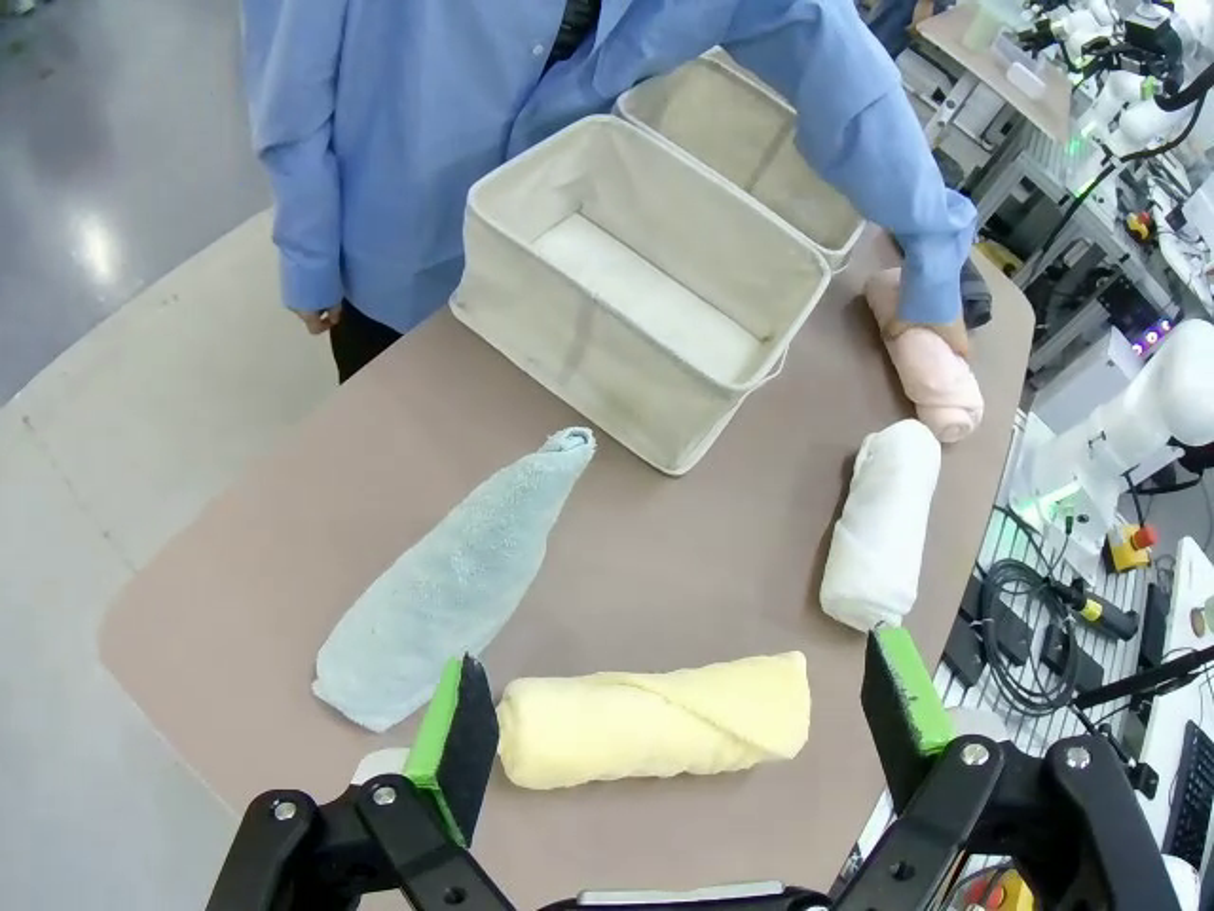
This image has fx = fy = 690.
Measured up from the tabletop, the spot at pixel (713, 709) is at 8.1 centimetres.
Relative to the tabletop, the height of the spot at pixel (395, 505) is 0.0 centimetres.
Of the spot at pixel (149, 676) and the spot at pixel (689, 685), the spot at pixel (689, 685) is higher.
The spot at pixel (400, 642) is 5.9 centimetres above the tabletop.
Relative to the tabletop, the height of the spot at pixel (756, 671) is 7.0 centimetres.
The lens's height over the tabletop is 51.4 centimetres.
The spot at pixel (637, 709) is 7.9 centimetres above the tabletop.
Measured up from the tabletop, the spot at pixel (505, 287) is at 8.2 centimetres.
